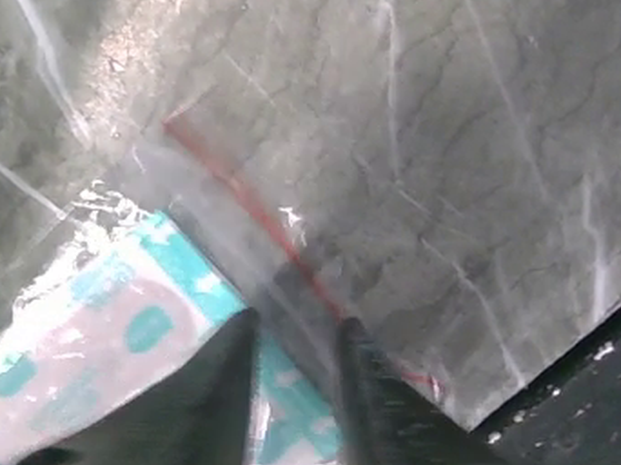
Input: What's the range from the camera to pixel (469, 242), in cm?
Output: Estimated at 14.3 centimeters.
Input: From where this photo was taken, how far away is pixel (244, 375), in cm?
Output: It's about 11.3 centimeters away.
Input: How much distance separates the camera from pixel (111, 135), in cm?
Output: Estimated at 14.1 centimeters.
Input: Does pixel (46, 255) fall at a range of less than 33 centimeters from the camera? Return a boolean.
Output: True
